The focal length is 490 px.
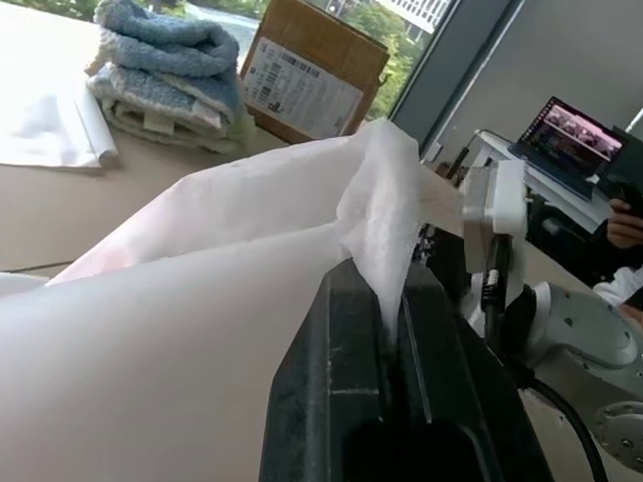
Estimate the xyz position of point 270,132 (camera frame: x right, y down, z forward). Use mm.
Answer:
(-58, -124, 558)

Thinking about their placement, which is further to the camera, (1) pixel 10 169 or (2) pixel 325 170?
(1) pixel 10 169

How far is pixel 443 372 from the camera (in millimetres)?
62

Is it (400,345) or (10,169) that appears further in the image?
(10,169)

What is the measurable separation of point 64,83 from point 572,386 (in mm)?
419

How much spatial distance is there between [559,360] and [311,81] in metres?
0.39

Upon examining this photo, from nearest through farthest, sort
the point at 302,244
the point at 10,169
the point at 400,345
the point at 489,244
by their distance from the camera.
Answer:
the point at 400,345 → the point at 302,244 → the point at 489,244 → the point at 10,169

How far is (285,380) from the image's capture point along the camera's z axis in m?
0.07

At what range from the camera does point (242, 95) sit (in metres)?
0.46

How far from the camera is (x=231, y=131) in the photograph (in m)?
0.44

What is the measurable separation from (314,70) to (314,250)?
45.4cm

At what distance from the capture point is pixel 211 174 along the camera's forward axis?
0.469 ft

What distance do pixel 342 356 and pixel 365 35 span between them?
19.33 inches

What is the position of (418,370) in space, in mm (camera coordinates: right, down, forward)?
(12, 17, 62)

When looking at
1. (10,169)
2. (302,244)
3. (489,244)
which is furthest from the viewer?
(10,169)

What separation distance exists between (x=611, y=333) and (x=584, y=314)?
0.02 m

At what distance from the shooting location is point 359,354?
6.3cm

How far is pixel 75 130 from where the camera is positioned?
357mm

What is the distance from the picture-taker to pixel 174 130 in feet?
1.34

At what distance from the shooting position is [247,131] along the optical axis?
0.47 meters

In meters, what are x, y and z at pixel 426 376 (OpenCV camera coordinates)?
(0.013, 0.017, 0.061)

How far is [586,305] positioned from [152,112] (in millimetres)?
338

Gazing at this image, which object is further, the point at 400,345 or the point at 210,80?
the point at 210,80
